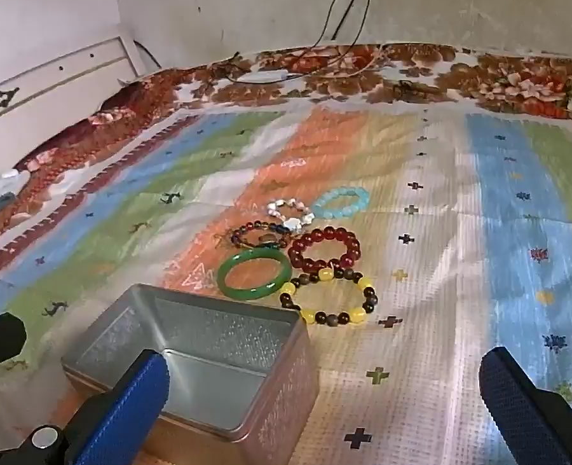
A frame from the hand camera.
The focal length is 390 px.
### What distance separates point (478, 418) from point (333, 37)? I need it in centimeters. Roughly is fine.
113 centimeters

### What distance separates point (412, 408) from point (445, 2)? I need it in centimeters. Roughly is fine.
108 centimeters

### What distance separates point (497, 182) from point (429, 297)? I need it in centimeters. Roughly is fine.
24 centimeters

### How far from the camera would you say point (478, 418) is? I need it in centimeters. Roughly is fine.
20 centimeters

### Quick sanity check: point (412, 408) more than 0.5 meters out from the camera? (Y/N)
N

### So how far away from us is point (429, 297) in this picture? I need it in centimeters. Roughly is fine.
31 centimeters

